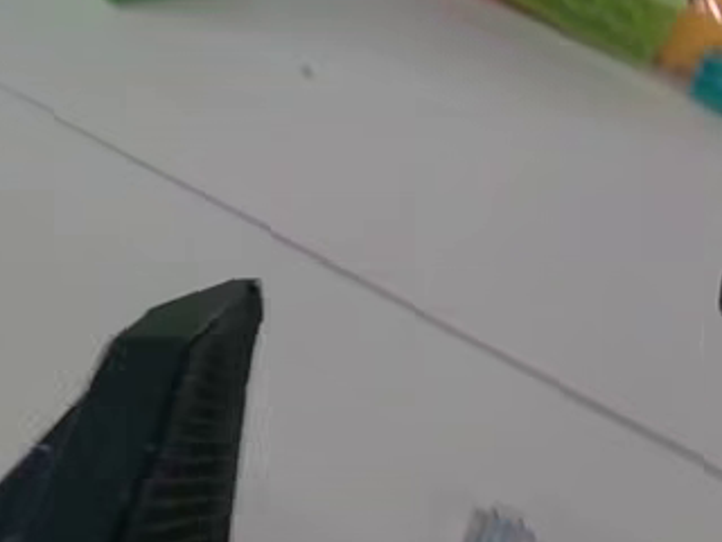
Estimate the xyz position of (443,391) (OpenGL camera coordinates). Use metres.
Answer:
(0.018, -0.026, -0.198)

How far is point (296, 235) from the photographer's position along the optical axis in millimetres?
224

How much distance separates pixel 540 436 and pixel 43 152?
14.0 cm

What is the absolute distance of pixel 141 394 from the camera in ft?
0.24

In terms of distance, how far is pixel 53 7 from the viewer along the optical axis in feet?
0.91

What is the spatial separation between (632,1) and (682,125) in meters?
0.05

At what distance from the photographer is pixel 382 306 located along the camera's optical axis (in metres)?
0.21

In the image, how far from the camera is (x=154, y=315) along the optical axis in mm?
90

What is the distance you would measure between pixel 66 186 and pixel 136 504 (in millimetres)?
169

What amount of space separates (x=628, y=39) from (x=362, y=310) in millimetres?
184

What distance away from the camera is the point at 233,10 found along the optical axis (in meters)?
0.30

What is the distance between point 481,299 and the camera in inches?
8.75

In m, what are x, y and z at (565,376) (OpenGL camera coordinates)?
(0.048, -0.025, -0.209)

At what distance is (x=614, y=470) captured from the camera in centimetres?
19.0

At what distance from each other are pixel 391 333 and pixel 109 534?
0.15 meters

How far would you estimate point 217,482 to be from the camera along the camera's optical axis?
84 millimetres

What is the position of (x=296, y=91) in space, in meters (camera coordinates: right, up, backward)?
(-0.019, 0.055, -0.271)
